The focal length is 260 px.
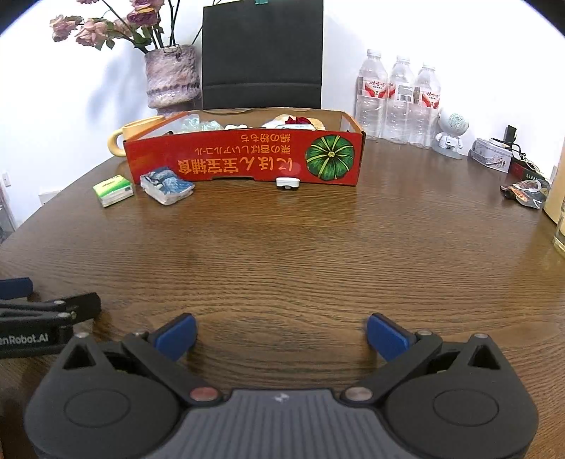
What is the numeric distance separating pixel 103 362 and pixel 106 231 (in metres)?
0.23

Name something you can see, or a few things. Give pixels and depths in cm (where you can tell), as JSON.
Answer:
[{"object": "flowers", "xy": [102, 26]}, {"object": "box", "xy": [244, 161], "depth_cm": 30.5}]

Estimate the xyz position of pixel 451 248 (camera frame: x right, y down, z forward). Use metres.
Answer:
(0.162, -0.005, 0.217)

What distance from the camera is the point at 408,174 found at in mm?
368

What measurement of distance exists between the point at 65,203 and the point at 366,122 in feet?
2.07

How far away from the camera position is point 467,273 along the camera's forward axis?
18.9cm

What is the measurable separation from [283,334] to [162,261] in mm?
119

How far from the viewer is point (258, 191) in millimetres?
299

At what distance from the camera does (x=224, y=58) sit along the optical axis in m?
0.41

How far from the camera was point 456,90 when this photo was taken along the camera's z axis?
0.46 m

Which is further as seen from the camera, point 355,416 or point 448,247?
point 448,247

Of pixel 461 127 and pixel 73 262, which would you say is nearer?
pixel 73 262

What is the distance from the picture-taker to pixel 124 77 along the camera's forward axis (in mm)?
522

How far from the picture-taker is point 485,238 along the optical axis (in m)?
0.23

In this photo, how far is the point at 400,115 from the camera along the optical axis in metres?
0.51

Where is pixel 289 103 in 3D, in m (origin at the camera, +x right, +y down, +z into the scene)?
(0.012, -0.295, 0.458)

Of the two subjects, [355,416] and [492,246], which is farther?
[492,246]

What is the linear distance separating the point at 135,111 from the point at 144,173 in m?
0.46
